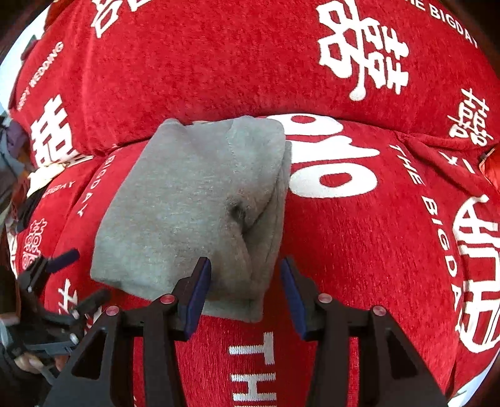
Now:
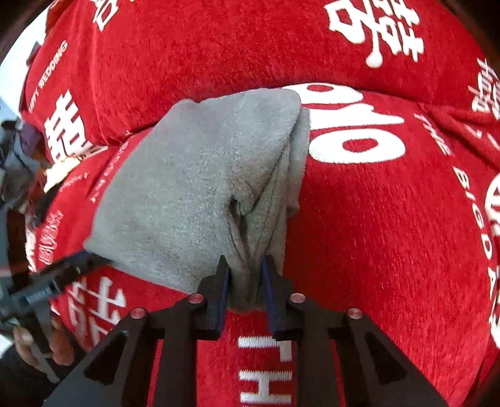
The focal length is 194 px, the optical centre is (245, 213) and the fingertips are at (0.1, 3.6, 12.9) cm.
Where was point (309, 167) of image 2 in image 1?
[288, 201]
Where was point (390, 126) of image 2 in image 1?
[365, 159]
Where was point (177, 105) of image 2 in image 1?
[168, 127]
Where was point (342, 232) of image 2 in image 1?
[313, 261]
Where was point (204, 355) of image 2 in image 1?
[199, 362]
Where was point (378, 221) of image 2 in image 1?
[346, 251]
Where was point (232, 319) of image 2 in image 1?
[224, 330]
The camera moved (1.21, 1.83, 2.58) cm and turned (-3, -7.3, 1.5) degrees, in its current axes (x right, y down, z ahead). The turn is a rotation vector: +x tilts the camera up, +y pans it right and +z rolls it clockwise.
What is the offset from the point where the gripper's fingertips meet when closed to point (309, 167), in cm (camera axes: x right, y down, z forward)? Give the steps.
Same point in image 1: (288, 201)
Lens distortion: too large to triangulate
Depth by eye ≈ 17.6 cm
Right of the camera ≈ 6.1 cm
Down from the camera ≈ -4.4 cm
Offset = (right, down, depth) - fingertips = (6.1, -4.4, 17.6) - (0.1, 3.6, 12.9) = (6.0, -8.0, 4.7) cm
Between the fingers? no
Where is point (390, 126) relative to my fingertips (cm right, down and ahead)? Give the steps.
Same point in image 1: (365, 159)
Lens distortion: too large to triangulate
Depth by eye ≈ 17.8 cm
Right of the camera ≈ 18.6 cm
Down from the camera ≈ -11.2 cm
Offset = (right, down, depth) - fingertips = (18.6, -11.2, 17.8) - (0.1, 3.6, 12.9) = (18.5, -14.8, 4.9) cm
Between the fingers? no
